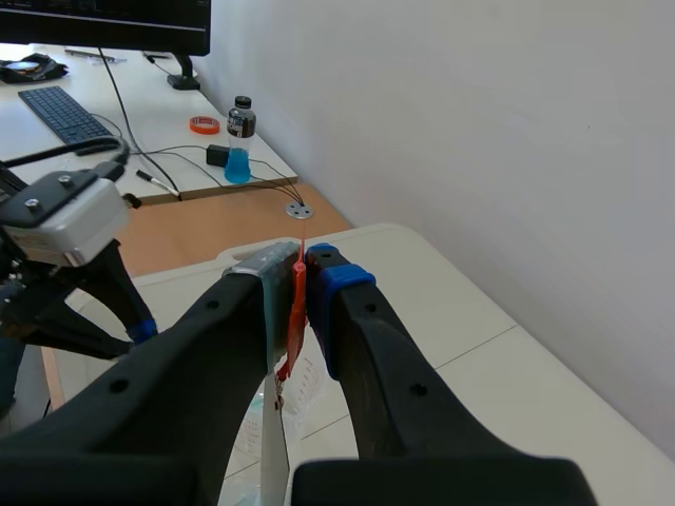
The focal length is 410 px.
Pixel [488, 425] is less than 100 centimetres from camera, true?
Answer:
Yes
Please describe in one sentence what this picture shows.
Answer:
Black gripper fingers hold a thin red-orange object above a pale table, with a second robotic gripper at the left and a white desk bearing a monitor, a keyboard and a bottle of blue liquid in the background.
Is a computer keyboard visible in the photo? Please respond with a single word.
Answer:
Yes
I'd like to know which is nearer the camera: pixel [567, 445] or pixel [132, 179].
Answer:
Pixel [567, 445]
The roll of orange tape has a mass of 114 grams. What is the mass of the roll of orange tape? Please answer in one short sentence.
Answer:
The roll of orange tape has a mass of 114 grams.
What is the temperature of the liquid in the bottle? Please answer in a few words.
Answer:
The photo cannot show that.
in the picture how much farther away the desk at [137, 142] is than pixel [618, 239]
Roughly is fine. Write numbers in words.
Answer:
Fifty-eight centimetres
